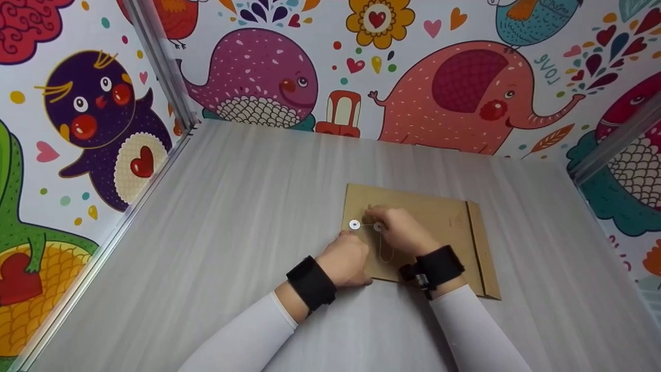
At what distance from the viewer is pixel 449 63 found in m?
0.633

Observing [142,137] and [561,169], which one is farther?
[561,169]

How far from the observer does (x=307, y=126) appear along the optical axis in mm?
818

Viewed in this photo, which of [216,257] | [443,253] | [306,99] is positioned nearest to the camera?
[443,253]

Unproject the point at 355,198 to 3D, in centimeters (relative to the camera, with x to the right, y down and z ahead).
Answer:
(6.2, 4.3, 67.7)

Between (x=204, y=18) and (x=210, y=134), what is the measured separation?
299mm

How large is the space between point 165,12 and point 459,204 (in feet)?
2.742

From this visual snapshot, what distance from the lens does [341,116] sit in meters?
0.778

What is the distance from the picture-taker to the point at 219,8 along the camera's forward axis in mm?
604

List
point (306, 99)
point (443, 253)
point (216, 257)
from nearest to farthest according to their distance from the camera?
point (443, 253) → point (216, 257) → point (306, 99)

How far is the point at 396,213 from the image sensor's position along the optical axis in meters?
0.533

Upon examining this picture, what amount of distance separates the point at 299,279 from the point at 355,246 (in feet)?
0.390

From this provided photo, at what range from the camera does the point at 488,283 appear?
554 mm

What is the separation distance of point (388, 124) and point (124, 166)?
0.687 metres

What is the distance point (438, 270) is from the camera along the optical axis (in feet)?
1.518

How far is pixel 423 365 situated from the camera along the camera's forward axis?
46.0cm

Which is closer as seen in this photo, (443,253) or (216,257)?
(443,253)

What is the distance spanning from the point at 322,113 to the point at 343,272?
0.481 m

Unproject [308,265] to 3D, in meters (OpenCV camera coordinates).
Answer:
(-0.038, 0.139, 0.446)

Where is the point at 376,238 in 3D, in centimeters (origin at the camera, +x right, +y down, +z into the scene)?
(10.2, 12.6, 60.1)

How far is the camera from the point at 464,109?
0.715 metres

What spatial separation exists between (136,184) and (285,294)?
535mm
